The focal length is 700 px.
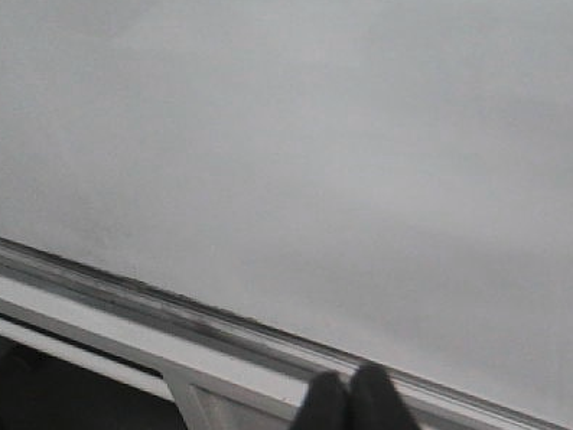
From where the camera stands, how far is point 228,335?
317 millimetres

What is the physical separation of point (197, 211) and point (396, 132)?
0.326 feet

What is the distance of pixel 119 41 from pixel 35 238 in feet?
0.520

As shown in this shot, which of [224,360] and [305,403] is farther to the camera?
[224,360]

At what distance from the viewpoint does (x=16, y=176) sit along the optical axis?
31.5cm

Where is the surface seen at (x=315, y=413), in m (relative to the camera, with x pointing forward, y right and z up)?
(0.095, 0.004, -0.027)

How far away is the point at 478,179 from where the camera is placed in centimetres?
18.9

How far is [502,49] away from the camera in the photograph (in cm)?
16.1

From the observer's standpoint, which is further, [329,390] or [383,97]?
[383,97]

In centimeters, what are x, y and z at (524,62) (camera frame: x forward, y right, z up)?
(16.0, 5.5, 3.5)

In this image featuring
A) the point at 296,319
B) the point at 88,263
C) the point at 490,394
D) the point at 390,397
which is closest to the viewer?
the point at 390,397

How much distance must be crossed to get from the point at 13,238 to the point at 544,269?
264mm

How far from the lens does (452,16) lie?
0.161 m

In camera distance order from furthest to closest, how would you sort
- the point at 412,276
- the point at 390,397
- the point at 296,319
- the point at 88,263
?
the point at 88,263
the point at 296,319
the point at 412,276
the point at 390,397

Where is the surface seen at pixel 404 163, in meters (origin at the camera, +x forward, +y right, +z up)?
(0.198, 0.034, 0.015)

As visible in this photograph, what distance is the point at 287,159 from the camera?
221 millimetres

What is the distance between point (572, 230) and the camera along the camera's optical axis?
0.185m

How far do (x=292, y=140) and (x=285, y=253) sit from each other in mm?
55

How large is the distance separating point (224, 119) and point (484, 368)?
12.5cm

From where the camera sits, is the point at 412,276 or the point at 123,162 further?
the point at 123,162

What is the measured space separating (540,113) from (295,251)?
0.110 meters

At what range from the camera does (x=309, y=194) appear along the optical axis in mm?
227

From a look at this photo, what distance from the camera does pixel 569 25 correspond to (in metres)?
0.150
